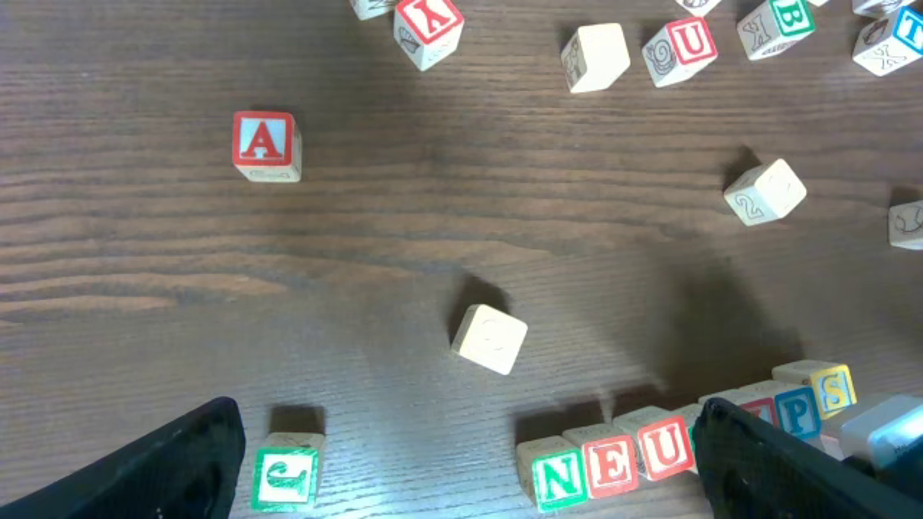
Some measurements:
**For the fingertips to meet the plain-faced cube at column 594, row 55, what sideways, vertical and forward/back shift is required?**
81 millimetres right, 59 millimetres up and 244 millimetres forward

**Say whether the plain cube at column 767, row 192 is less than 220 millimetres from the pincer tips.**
no

